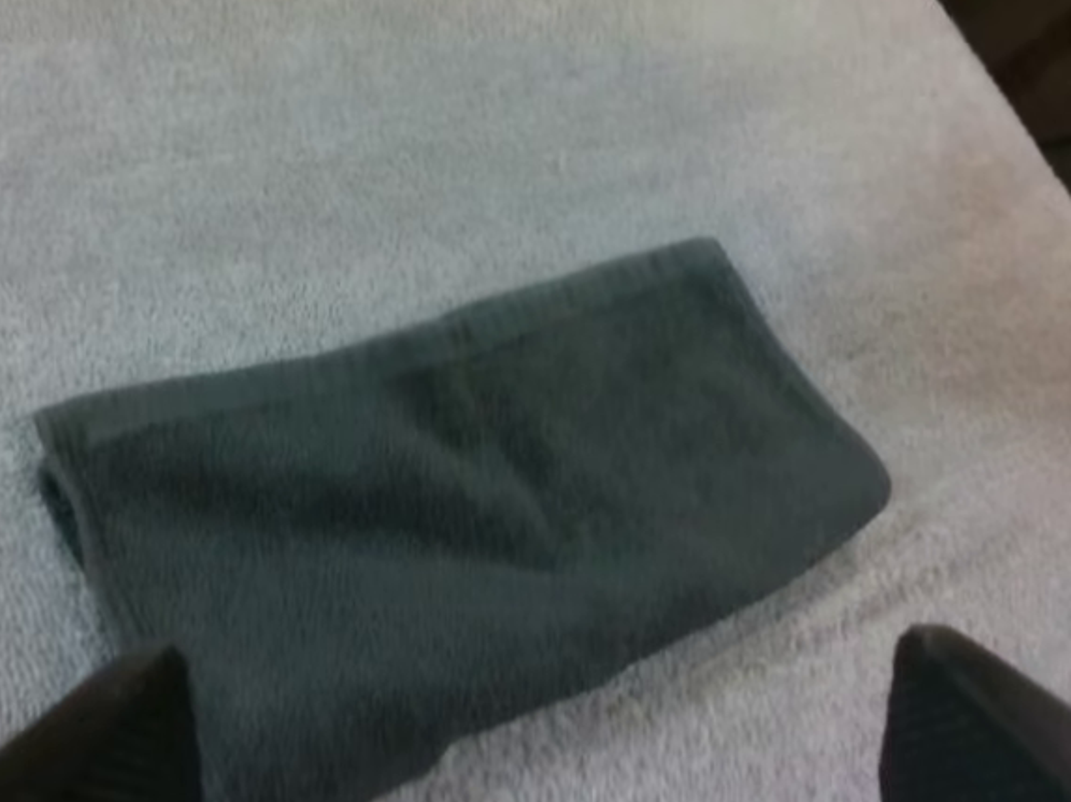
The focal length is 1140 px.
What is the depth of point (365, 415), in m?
0.366
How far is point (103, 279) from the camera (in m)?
0.348
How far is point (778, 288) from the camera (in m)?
0.472
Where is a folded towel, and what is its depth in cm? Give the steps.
Pixel: (473, 522)
Endpoints: (389, 334), (573, 693)
Span in the image = sqrt((573 - 389)^2 + (693 - 334)^2) = 403 px
True span: about 13.1 cm
Depth = focal length * true span / span in the image = 1140 * 13.1 / 403 = 37.1 cm
